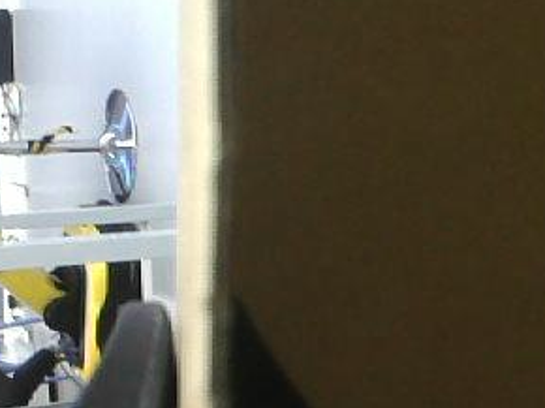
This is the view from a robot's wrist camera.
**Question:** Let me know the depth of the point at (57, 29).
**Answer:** 3.69 m

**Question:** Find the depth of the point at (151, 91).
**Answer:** 2.76 m

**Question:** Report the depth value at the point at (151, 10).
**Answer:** 2.73 m

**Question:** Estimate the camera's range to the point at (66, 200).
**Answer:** 3.59 m

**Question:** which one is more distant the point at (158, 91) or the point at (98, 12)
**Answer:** the point at (98, 12)

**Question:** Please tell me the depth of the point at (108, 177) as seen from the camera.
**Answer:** 3.06 m

